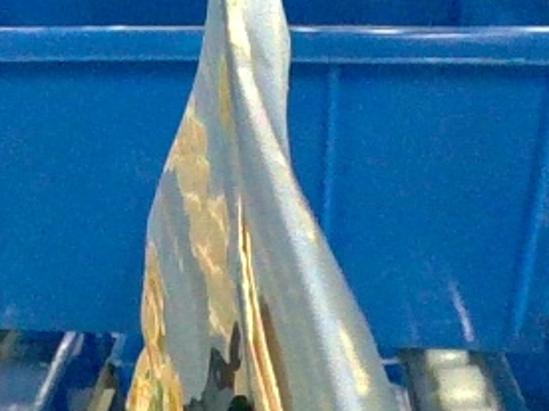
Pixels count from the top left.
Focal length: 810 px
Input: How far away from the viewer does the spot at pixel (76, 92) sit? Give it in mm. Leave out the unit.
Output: 405
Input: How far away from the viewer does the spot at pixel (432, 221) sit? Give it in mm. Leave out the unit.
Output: 427
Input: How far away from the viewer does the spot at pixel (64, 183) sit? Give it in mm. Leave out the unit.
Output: 428
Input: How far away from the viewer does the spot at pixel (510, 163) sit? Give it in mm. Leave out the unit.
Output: 411
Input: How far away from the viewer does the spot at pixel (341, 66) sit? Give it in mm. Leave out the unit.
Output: 387
